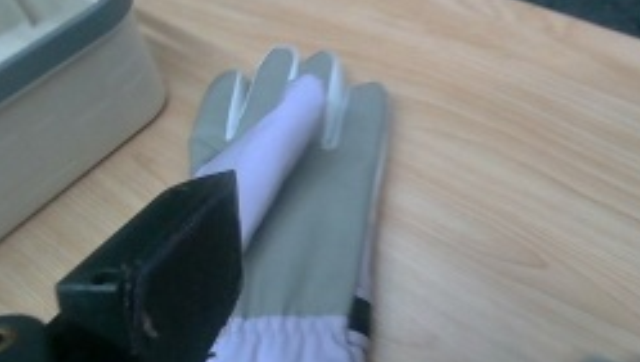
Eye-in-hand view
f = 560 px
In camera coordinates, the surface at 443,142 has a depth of 32.0 centimetres.
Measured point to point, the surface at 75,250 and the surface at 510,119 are 25.4 centimetres apart.
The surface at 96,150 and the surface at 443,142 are 20.3 centimetres apart.
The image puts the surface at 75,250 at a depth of 32.0 centimetres.
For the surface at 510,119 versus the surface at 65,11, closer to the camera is the surface at 510,119.
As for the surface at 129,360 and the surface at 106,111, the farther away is the surface at 106,111.
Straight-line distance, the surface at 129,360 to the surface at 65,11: 41.1 centimetres.
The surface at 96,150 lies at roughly 34.8 centimetres from the camera.
